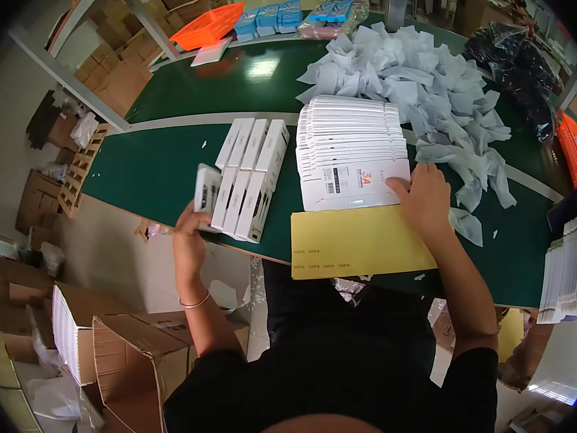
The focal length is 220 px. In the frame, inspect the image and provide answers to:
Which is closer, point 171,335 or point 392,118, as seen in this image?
point 392,118

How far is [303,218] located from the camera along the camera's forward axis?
0.41 meters

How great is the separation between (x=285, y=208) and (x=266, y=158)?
10.2 cm

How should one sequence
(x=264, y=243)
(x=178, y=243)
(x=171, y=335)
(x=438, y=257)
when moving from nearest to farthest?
(x=438, y=257) < (x=178, y=243) < (x=264, y=243) < (x=171, y=335)

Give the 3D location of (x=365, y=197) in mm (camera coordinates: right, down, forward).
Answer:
(140, -36, 387)

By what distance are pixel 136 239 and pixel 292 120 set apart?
1.62 m

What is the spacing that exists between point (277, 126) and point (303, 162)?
0.09m

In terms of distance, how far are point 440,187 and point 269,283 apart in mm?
521

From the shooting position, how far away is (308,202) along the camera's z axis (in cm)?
41.0

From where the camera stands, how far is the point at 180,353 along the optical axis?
1.700 feet

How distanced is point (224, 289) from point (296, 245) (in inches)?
27.59

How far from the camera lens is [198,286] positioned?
0.38 m

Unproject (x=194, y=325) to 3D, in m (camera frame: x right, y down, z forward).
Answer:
(-0.187, 0.216, 0.373)

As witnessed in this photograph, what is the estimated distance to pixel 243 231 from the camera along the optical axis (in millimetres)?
368

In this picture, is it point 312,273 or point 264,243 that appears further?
point 264,243

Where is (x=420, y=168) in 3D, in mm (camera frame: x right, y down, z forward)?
(222, -82, 319)

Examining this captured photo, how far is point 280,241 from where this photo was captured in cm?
41.1

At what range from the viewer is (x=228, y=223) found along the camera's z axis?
1.238 feet

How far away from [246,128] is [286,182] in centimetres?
14.1

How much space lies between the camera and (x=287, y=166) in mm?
449

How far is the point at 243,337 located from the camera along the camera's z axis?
101.3 cm

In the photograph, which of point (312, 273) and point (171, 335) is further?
point (171, 335)

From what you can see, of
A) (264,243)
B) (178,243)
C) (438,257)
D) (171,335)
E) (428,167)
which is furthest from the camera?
(171,335)
